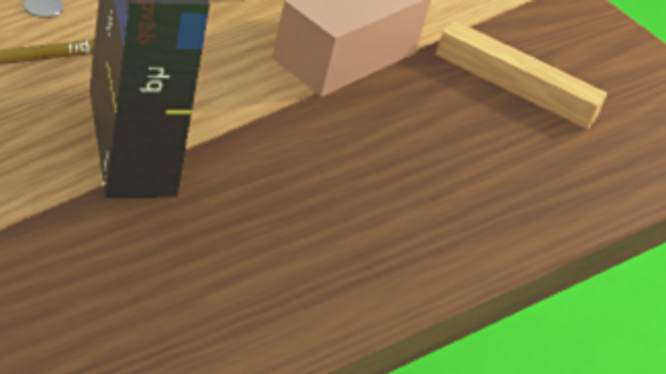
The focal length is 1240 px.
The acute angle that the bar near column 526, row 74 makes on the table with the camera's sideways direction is 30°.
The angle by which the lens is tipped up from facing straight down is 49°.
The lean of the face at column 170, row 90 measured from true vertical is 0°.
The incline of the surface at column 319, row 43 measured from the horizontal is 89°.
